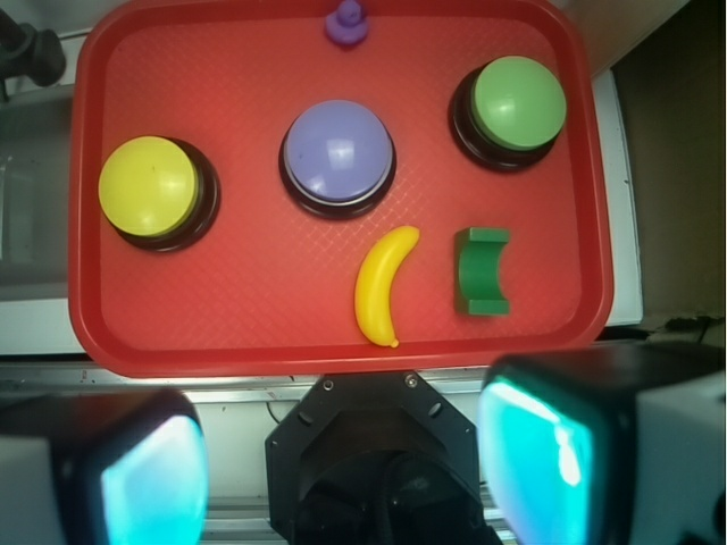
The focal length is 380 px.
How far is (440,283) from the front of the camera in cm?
28.8

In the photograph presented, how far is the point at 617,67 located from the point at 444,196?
0.20m

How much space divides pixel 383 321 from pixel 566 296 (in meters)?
0.15

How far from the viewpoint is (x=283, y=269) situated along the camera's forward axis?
28.4 cm

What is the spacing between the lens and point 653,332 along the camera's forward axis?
29.3 cm

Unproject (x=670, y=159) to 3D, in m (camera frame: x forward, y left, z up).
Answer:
(0.270, -0.255, 0.093)

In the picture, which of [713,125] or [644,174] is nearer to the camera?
[713,125]

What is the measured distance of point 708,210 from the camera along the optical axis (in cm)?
24.4

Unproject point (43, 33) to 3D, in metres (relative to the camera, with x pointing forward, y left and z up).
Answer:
(0.277, 0.252, 0.205)

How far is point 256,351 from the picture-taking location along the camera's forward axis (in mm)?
277

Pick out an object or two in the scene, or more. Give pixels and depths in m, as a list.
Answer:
- yellow button (148, 187): 0.248 m

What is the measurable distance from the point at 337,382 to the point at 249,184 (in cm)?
16.3

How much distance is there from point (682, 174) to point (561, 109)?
0.348 feet

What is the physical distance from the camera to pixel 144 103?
0.948ft

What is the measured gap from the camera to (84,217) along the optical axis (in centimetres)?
26.9

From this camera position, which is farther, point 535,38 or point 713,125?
point 535,38

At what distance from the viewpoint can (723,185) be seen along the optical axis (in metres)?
0.23
